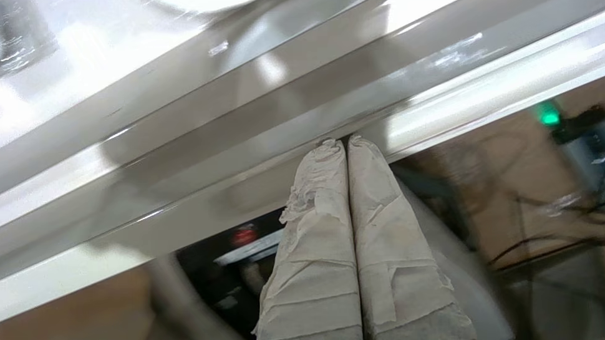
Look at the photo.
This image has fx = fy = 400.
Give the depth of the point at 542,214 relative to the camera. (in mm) 847 mm.
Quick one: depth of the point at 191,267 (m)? 0.642 m.
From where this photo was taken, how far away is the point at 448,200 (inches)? 23.2 in.
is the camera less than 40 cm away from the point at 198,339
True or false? False.
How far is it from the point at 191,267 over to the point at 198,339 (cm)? 18.2 cm.
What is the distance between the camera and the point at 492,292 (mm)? 644 mm.
